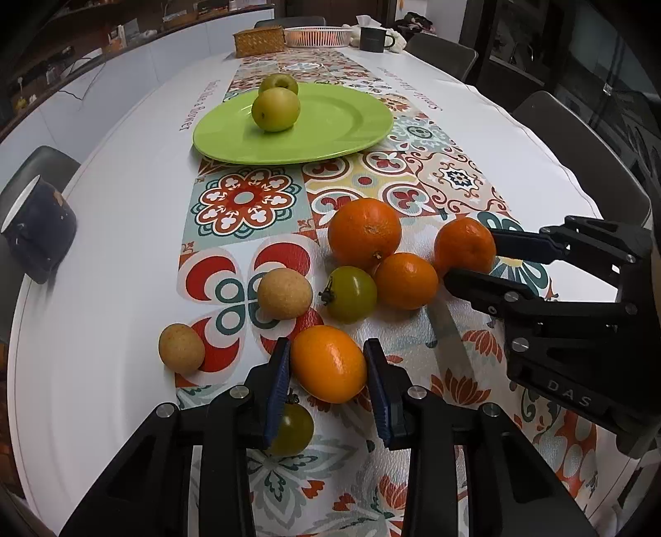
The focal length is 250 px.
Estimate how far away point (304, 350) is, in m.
0.105
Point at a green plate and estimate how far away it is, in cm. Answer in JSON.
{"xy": [341, 120], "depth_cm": 24.6}
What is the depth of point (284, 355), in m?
0.103
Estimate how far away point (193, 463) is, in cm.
9.6
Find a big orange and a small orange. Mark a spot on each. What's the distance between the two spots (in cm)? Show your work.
Big orange: at (366, 230), depth ~ 12.6 cm
Small orange: at (326, 362), depth ~ 10.0 cm
Difference in the image plane ~ 6.2 cm
Depth difference = 12.6 - 10.0 = 2.6 cm
Total distance = sqrt(difference in the image plane**2 + depth difference**2) = sqrt(6.2**2 + 2.6**2) = 6.7 cm
